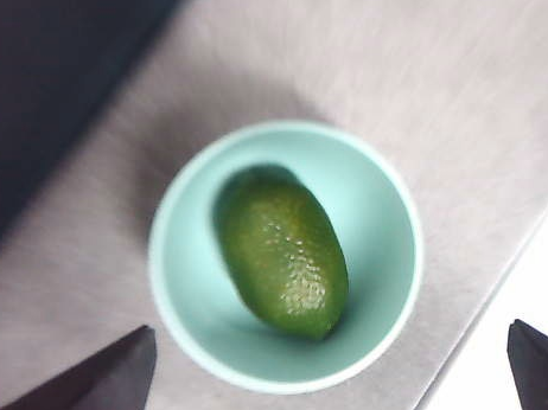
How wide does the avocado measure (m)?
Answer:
0.054 meters
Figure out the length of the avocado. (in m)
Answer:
0.088 meters
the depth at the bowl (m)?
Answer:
0.267 meters
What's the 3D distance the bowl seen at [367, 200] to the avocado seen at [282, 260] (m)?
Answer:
0.053 meters
